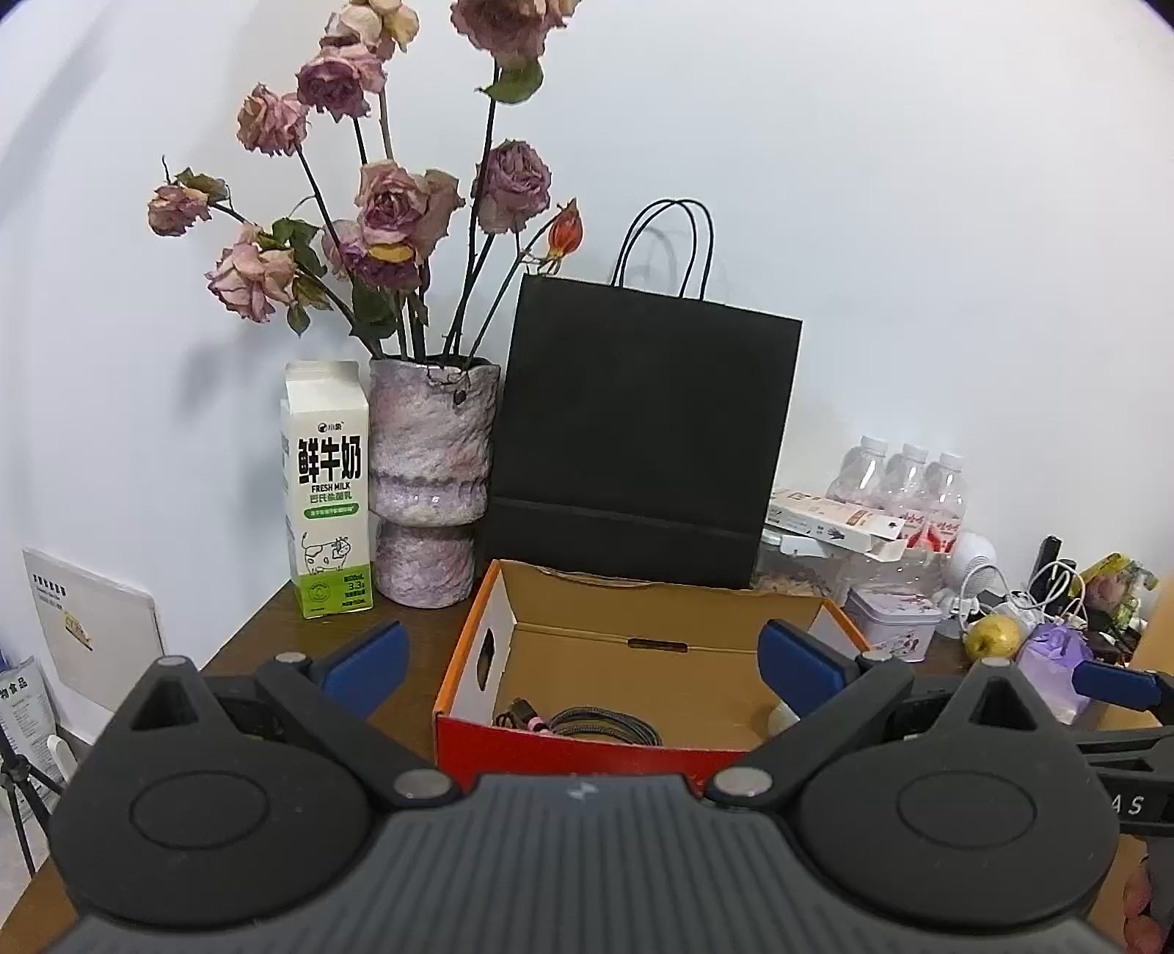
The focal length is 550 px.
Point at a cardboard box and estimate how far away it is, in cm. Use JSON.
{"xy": [666, 654], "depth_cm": 50.5}
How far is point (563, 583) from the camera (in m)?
0.499
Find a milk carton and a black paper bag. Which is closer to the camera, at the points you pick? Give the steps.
Milk carton: pixel (323, 405), depth ≈ 42.8 cm
Black paper bag: pixel (637, 435), depth ≈ 47.8 cm
Compare the depths: 42.8 < 47.8
Closer: milk carton
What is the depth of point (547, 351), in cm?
46.2
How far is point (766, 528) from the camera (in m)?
0.521
